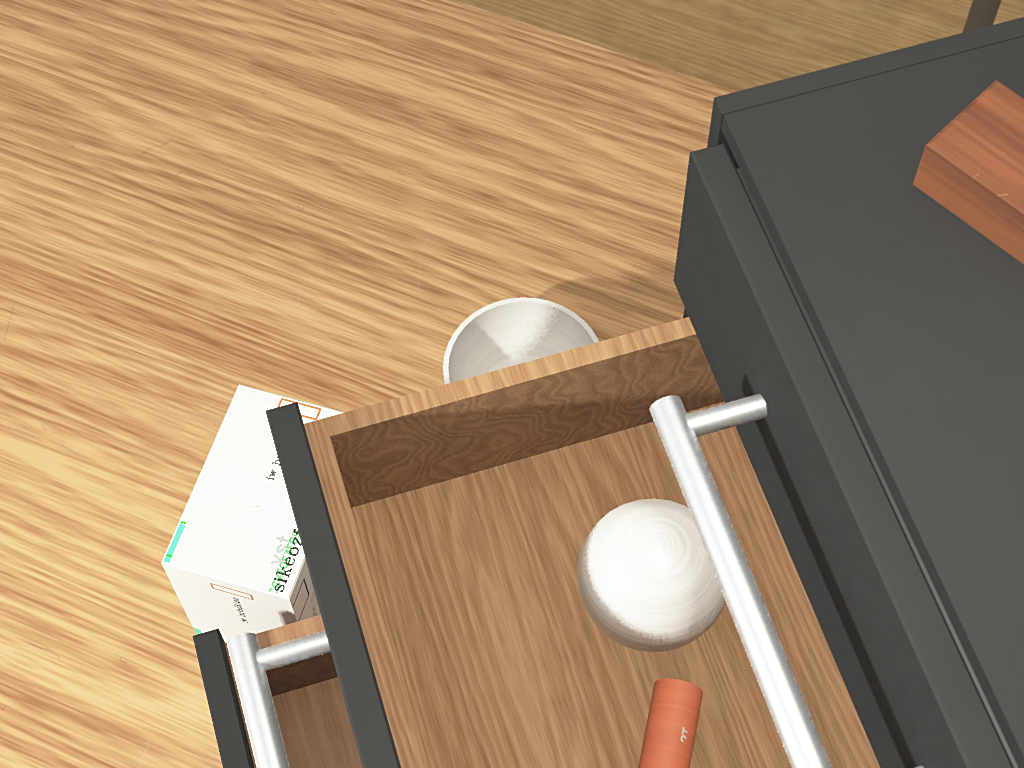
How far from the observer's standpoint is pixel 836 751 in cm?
62.6

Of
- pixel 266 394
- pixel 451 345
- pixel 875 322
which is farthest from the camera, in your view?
pixel 451 345

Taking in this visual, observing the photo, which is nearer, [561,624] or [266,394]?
[561,624]

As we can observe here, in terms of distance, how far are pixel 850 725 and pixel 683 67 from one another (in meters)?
1.530

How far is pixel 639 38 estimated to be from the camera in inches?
82.39

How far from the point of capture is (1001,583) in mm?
467

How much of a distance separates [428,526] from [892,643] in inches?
9.26

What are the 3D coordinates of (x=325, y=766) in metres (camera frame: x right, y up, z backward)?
(-0.089, -0.183, -0.810)

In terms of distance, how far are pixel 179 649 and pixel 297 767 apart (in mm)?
163

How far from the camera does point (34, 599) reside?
96.1cm

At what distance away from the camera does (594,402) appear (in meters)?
0.663

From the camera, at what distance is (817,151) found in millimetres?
540

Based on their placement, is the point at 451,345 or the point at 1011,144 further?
the point at 451,345

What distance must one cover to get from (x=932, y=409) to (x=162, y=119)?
0.748m

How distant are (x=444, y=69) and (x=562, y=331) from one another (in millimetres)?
232

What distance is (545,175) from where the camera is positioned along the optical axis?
1100mm

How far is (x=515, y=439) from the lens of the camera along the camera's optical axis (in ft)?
2.196

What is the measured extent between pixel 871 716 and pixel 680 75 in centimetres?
68.6

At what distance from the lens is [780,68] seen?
206.7cm

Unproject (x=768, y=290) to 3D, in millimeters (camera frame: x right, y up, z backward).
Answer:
(80, 29, -526)

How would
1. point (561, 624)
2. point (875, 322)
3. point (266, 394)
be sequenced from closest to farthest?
point (875, 322) → point (561, 624) → point (266, 394)

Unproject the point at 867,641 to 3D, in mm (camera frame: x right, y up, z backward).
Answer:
(107, -77, -509)

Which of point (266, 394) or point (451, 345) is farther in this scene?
point (451, 345)
